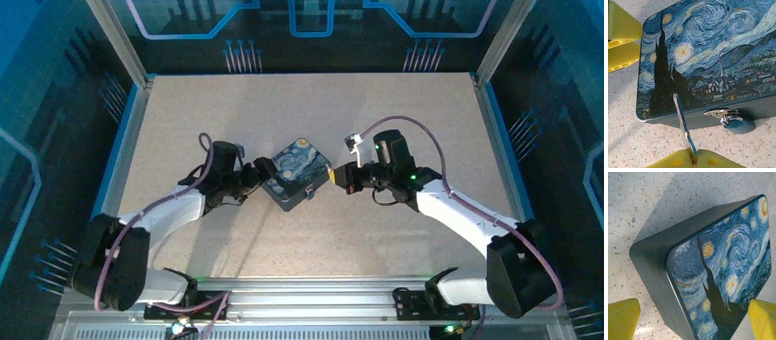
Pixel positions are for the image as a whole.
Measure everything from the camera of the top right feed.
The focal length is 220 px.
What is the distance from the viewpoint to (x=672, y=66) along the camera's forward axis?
0.221 meters

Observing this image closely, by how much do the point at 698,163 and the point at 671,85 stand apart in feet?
0.456

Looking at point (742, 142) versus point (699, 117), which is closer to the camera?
point (699, 117)

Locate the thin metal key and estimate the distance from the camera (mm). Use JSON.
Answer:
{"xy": [682, 119], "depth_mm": 110}

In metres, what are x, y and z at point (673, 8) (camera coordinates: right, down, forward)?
(-0.020, -0.084, 0.247)

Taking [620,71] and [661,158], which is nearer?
[661,158]

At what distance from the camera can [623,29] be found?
195 mm

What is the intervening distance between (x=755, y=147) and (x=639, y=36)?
15.8 cm

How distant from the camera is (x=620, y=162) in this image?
0.324 m

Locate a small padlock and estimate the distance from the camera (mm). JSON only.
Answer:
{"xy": [734, 121], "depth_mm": 214}

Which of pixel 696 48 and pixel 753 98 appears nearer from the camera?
pixel 753 98

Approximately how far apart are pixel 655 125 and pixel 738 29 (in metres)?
0.181

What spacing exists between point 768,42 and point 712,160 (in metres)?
0.120

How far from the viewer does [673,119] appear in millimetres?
212

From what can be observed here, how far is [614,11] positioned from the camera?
0.188 meters

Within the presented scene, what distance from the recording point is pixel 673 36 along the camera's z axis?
0.766ft

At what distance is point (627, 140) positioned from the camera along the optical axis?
0.330 metres

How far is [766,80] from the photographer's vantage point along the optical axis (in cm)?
16.3

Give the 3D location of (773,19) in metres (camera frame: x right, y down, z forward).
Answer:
(0.064, -0.051, 0.175)
